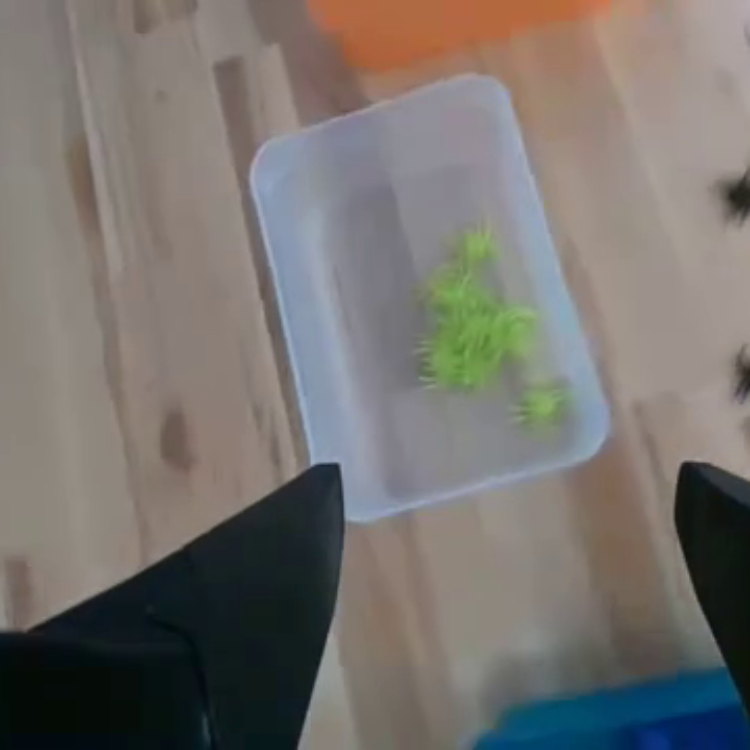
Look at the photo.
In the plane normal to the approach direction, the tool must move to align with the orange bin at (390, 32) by 1.9 inches left and 4.0 inches up.
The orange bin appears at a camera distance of 14.4 inches.
